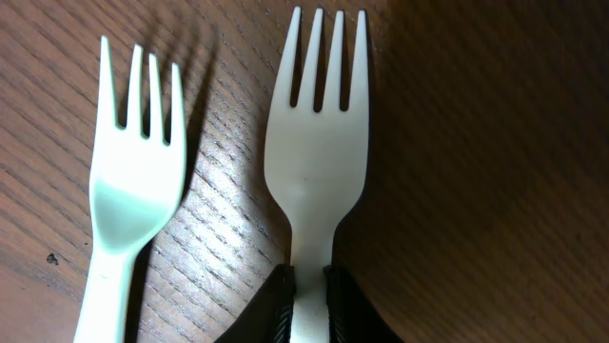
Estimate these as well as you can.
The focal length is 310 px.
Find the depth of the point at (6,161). 3.6 in
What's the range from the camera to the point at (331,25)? 3.0 in
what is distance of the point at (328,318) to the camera 3.8 in
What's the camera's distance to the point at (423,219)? 3.6 in
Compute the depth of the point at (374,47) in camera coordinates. 3.0 in
